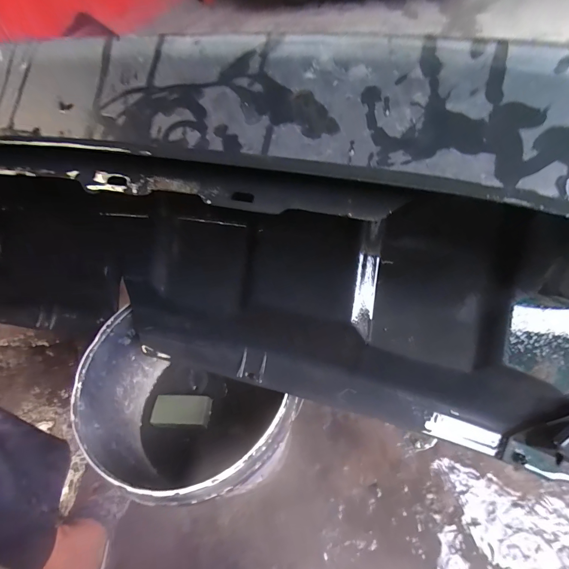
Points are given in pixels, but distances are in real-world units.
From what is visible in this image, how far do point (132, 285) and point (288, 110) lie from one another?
356 millimetres

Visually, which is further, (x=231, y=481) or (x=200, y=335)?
(x=200, y=335)

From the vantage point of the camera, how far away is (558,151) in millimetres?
177

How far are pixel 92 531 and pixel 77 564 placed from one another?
0.147 feet

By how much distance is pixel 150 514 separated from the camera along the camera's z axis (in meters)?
0.628

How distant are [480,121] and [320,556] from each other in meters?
0.717

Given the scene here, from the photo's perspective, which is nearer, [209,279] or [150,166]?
[150,166]

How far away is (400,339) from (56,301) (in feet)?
1.690

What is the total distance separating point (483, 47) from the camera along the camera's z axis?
0.194 meters

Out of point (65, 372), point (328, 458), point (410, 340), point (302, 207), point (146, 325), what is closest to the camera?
point (302, 207)

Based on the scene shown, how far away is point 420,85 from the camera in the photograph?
19.9cm

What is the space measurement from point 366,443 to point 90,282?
61.4 cm

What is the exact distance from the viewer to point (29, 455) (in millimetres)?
519

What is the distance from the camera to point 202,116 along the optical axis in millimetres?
232

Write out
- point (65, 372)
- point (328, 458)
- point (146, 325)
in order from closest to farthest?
point (146, 325)
point (328, 458)
point (65, 372)

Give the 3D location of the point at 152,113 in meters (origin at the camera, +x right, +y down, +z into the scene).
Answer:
(-0.100, -0.129, 0.245)

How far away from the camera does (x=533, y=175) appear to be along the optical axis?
0.178 metres

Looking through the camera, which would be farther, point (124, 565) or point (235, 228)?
point (124, 565)

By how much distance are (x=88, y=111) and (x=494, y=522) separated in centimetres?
87.9

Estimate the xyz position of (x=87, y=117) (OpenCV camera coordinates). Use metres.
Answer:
(-0.157, -0.133, 0.258)

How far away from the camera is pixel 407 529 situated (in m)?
0.609

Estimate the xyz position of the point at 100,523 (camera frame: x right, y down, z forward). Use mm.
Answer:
(-335, 435, 587)

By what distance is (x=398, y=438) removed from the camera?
2.257 feet
